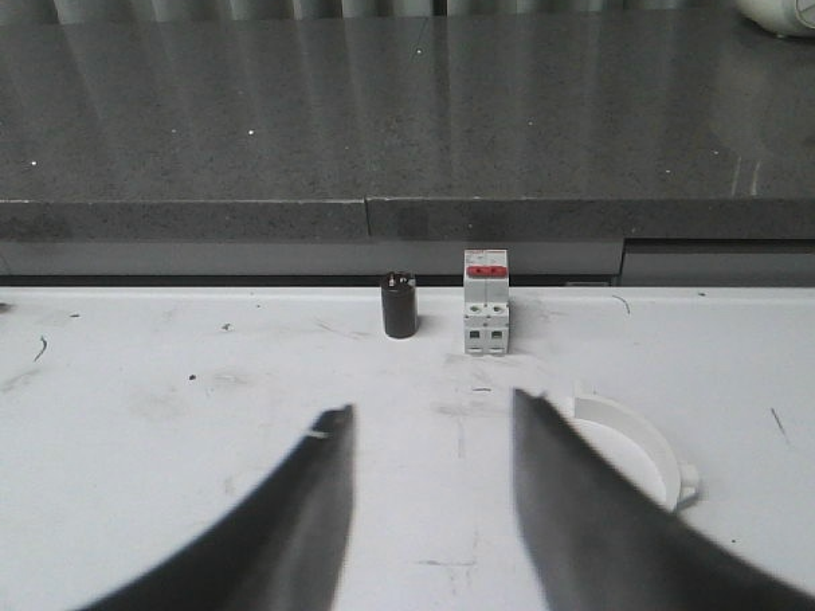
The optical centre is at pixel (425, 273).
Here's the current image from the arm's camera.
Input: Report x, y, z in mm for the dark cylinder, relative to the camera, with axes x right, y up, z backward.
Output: (-22, -10, -544)
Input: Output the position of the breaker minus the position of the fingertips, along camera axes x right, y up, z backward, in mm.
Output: (44, 31, -398)
